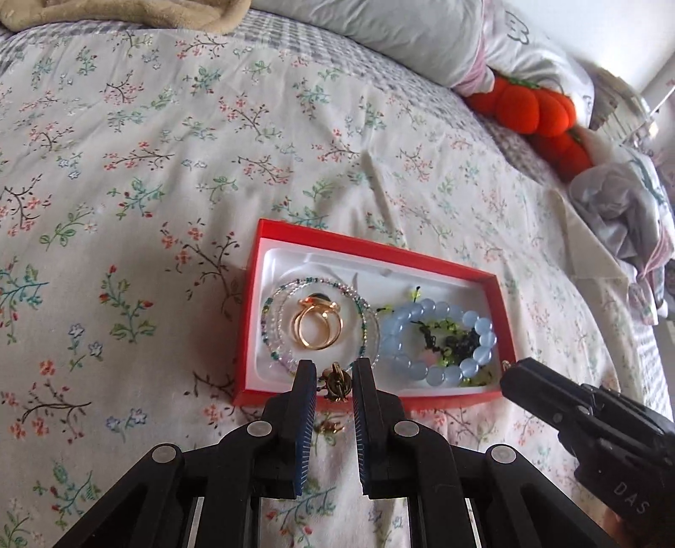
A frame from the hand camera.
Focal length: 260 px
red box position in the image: x=371, y=247
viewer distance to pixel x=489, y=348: 174 millimeters
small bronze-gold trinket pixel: x=336, y=384
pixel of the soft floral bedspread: x=126, y=210
